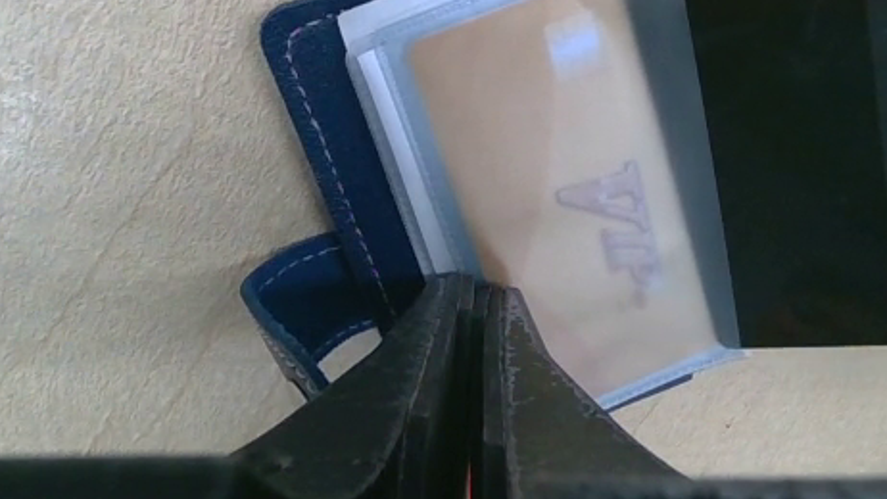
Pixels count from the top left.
If the gripper needs to reach the black card at <849, 33>, does it go right or left from the camera's viewpoint? Right
Does moving the black card at <849, 33> to the image centre require decreasing its x-coordinate? Yes
